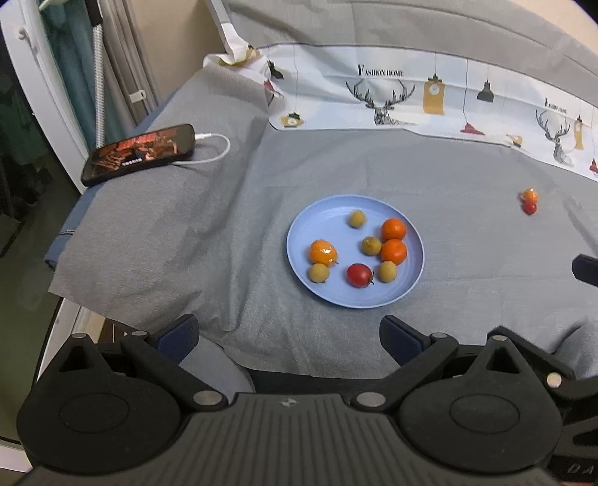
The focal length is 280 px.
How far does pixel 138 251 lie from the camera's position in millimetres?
240

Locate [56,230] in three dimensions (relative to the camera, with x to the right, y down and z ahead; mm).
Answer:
(-890, -74, 771)

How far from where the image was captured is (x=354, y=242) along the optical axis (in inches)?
15.56

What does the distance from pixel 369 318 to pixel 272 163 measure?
349 millimetres

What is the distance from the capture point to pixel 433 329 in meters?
0.31

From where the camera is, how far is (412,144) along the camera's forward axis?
545mm

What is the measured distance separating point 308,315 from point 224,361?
118mm

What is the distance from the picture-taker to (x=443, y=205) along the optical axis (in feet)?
1.44

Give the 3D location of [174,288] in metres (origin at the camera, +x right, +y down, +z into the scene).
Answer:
(-0.117, 0.039, 0.257)

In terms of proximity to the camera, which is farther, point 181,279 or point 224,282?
point 224,282

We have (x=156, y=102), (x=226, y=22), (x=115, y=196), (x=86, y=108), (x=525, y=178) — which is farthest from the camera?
(x=156, y=102)

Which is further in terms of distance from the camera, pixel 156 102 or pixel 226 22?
pixel 156 102

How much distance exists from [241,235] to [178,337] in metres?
0.31

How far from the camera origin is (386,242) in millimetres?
373

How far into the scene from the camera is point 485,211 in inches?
16.70

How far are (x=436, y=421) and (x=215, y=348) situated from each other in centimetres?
28.2

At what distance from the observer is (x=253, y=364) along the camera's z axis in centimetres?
31.3

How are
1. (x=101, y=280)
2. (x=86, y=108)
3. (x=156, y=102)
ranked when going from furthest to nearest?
(x=156, y=102), (x=86, y=108), (x=101, y=280)

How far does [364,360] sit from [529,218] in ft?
1.48

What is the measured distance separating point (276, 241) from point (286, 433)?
0.36 metres

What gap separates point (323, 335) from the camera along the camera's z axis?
1.071 feet

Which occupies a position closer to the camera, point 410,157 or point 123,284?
point 123,284

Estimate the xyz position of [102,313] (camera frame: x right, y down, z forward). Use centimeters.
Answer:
(-16.8, 5.6, 20.1)
